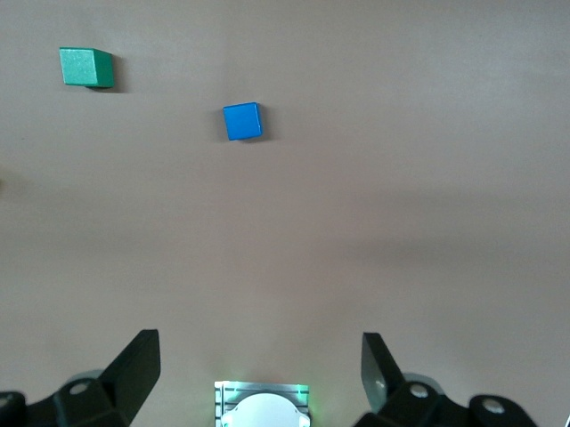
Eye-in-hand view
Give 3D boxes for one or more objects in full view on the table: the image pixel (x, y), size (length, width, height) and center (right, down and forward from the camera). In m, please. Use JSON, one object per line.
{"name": "green cube", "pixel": [85, 67], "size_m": [0.056, 0.050, 0.053], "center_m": [-0.286, -0.214, 0.508]}

